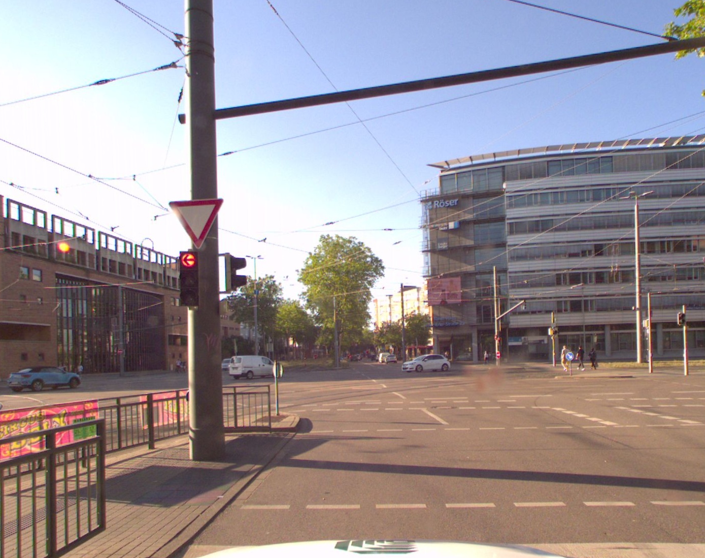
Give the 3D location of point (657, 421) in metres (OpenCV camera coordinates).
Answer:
(6.63, 3.03, 10.13)

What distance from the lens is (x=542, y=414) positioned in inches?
459

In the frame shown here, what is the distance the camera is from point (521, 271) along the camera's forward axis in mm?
60136

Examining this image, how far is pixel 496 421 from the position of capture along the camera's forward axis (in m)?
10.7

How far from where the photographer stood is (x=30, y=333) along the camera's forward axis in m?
60.7

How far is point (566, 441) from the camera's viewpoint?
803cm

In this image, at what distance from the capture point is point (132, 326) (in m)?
72.1

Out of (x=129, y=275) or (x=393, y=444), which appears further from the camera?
(x=129, y=275)

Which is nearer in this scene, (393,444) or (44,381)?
(393,444)

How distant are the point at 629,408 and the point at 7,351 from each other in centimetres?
6226

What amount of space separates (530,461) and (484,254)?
59449mm

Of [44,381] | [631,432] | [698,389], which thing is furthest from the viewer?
[44,381]

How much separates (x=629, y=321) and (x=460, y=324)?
19.6 metres

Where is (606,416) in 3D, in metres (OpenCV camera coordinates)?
(6.03, 3.20, 11.14)

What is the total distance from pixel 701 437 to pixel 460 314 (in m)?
55.4

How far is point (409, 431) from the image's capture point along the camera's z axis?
31.3ft

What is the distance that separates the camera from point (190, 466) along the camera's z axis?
679cm

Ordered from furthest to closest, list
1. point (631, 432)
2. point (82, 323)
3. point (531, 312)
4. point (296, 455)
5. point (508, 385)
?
1. point (82, 323)
2. point (531, 312)
3. point (508, 385)
4. point (631, 432)
5. point (296, 455)

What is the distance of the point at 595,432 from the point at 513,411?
3555mm

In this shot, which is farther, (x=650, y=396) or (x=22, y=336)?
(x=22, y=336)

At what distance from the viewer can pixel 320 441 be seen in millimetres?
8606

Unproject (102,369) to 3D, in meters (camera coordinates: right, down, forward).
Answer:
(-33.49, 12.07, 66.24)

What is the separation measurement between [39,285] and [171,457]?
6326cm
